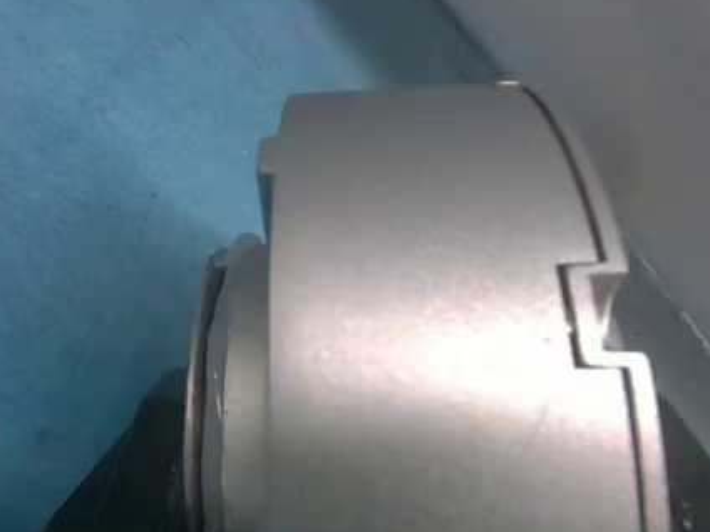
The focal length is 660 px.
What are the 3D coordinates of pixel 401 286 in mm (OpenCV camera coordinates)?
(4, 2, 65)

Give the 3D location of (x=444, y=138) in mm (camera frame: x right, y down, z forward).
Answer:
(10, -14, 76)

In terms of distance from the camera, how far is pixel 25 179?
0.129 m

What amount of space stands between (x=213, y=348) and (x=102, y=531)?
0.022m

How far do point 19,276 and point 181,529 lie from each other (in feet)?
0.234

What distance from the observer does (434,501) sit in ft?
0.190

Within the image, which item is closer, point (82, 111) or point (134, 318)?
point (134, 318)

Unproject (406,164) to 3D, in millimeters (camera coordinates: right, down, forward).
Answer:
(5, -11, 73)

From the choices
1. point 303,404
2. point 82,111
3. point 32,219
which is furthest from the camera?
point 82,111

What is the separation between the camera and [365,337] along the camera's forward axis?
0.063m

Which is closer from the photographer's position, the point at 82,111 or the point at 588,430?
the point at 588,430

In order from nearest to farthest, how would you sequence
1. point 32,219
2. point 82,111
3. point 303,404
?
1. point 303,404
2. point 32,219
3. point 82,111

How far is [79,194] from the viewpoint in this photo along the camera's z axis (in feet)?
0.452

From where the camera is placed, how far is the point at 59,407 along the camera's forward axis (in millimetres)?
110

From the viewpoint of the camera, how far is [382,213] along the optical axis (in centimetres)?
6.9

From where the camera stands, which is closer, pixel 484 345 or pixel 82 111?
pixel 484 345

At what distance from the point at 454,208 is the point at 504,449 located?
2.5 centimetres

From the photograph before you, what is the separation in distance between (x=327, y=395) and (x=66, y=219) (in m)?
0.093

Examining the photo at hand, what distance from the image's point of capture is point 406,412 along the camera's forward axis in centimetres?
6.0

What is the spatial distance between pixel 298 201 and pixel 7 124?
0.308ft

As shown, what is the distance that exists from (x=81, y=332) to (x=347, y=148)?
7.3 cm

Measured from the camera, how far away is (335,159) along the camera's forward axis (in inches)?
2.90

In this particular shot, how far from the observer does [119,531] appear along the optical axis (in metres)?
0.061
